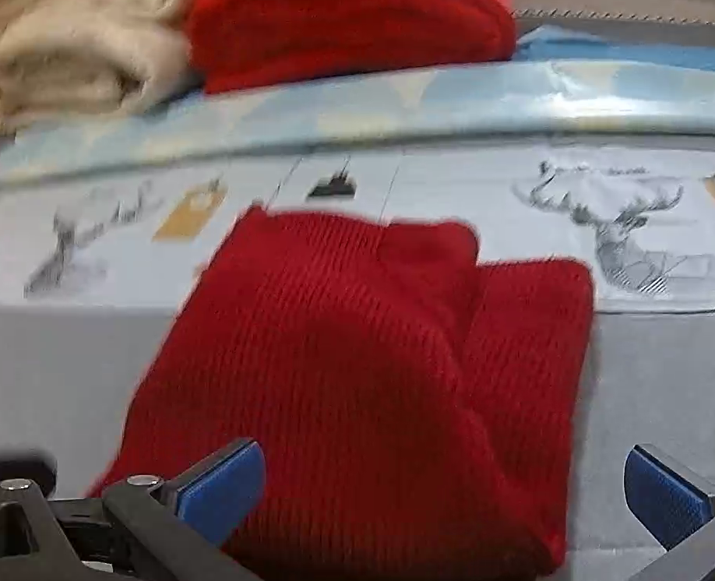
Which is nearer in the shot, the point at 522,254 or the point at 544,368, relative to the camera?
the point at 544,368

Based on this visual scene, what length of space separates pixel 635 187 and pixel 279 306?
425 millimetres

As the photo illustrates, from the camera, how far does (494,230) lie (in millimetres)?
536

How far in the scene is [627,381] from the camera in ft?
1.169

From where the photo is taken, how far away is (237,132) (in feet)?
2.752

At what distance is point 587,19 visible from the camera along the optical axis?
1.200m

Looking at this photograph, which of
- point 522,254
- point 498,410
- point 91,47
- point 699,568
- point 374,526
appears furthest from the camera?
point 91,47

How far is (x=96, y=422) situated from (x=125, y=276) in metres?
0.207

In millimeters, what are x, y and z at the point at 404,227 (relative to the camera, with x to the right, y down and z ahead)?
(33, -45, 417)

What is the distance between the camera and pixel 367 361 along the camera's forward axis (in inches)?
11.42

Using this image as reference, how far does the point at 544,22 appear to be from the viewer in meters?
1.202

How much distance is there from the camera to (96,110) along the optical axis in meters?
1.061

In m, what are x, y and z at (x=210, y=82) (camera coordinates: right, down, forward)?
(-0.283, -0.385, 1.024)

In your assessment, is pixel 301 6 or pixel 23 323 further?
pixel 301 6

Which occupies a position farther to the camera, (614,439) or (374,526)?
(614,439)

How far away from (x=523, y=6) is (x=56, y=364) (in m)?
1.282

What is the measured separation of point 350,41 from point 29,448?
0.795m

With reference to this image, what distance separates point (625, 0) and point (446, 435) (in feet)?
4.423

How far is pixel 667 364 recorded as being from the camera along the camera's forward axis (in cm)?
36.1

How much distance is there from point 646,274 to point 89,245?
1.991 ft

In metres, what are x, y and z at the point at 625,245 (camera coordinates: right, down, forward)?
(0.238, -0.042, 0.483)

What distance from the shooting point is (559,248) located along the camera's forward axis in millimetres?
495

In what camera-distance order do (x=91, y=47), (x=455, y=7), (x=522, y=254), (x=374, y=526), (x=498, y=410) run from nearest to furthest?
(x=374, y=526) → (x=498, y=410) → (x=522, y=254) → (x=455, y=7) → (x=91, y=47)
